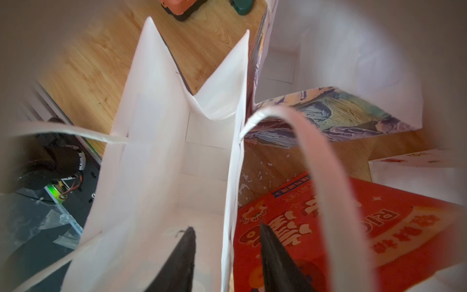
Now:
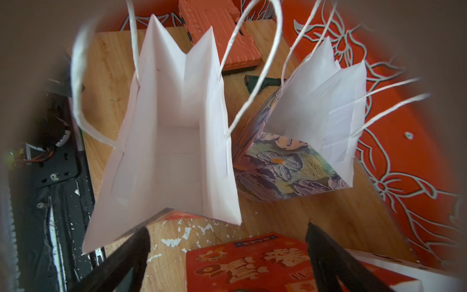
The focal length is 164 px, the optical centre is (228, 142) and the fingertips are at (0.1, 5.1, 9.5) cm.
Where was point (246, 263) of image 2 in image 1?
[286, 220]
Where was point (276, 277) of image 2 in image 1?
[321, 240]
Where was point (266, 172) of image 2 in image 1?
[285, 126]
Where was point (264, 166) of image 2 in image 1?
[279, 122]
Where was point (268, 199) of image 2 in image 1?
[296, 145]
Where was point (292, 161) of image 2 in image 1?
[314, 110]
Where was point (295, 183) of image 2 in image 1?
[325, 131]
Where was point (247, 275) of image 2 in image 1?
[289, 240]
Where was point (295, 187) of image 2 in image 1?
[327, 135]
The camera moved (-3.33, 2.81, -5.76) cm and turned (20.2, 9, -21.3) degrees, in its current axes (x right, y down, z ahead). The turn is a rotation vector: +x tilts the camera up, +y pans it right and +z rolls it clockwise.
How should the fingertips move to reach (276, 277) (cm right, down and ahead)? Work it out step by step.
In image 1: (321, 240)
Lens distortion: small
With the camera's turn undone = (321, 240) rotated by (-20.2, -9, 21.3) degrees = (252, 368)
Disparity in y = 368 - 277 = 91 px
Pixels from centre = 368 - 142 = 226 px
Depth = (focal length * move down - pixels from centre * move ahead) / disparity = (164 * 2.81 - 226 * (-5.76)) / 91 = (460.84 - (-1301.76)) / 91 = 1762.6 / 91 = 19.4 cm
Right of the camera ~ 5.7 cm
Down from the camera ~ 14.9 cm
Offset = (right, down, depth) - fingertips = (5.7, 14.9, 19.4) - (0.1, 5.1, 9.5) = (5.6, 9.8, 9.9) cm
Between the fingers? no
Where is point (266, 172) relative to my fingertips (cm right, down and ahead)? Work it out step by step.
In image 1: (285, 126)
Lens distortion: small, but non-square pixels can throw off triangulation
Estimated depth ~ 26.0 cm
Right of the camera ~ 6.0 cm
Down from the camera ~ 4.5 cm
Offset = (right, down, depth) - fingertips = (6.0, 4.5, 26.0) - (0.1, 5.1, 9.5) = (5.9, -0.6, 16.5) cm
Between the fingers? no
